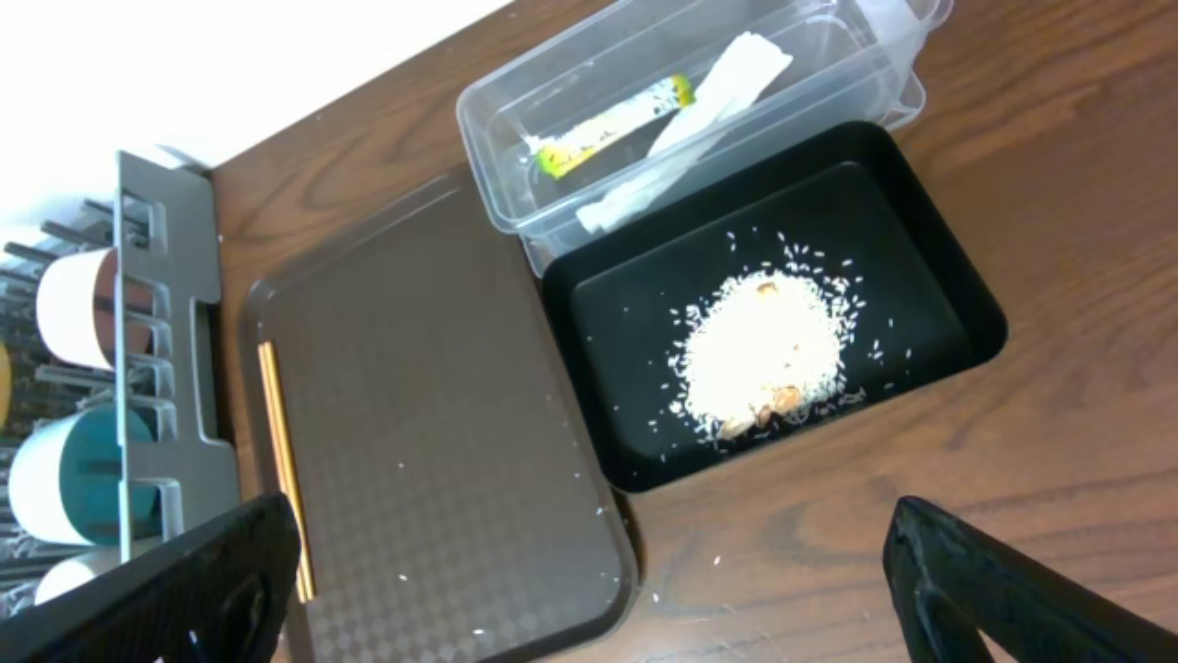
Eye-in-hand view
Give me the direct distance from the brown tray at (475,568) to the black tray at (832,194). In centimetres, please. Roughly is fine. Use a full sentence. The vector from the brown tray at (475,568) to the black tray at (832,194) has a length of 39 centimetres.
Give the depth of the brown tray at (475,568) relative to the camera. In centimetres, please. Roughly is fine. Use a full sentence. From the viewpoint of this photo, the brown tray at (475,568) is 46 centimetres away.
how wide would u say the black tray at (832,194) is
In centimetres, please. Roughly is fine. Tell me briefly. The black tray at (832,194) is approximately 19 centimetres in width.
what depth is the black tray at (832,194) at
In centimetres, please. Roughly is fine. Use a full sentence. From the viewpoint of this photo, the black tray at (832,194) is 44 centimetres away.
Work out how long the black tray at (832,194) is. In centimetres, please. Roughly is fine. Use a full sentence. At full length, the black tray at (832,194) measures close to 28 centimetres.
